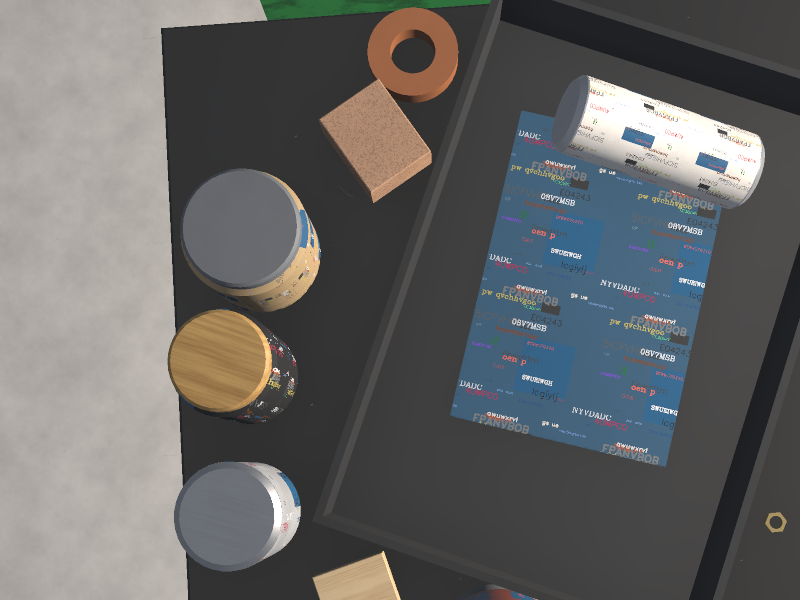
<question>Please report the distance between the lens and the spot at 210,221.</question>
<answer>The depth is 85.8 centimeters.</answer>
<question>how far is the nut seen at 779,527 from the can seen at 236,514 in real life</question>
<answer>Around 37.3 centimeters.</answer>
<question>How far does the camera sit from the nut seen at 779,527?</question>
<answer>Depth: 93.5 centimeters.</answer>
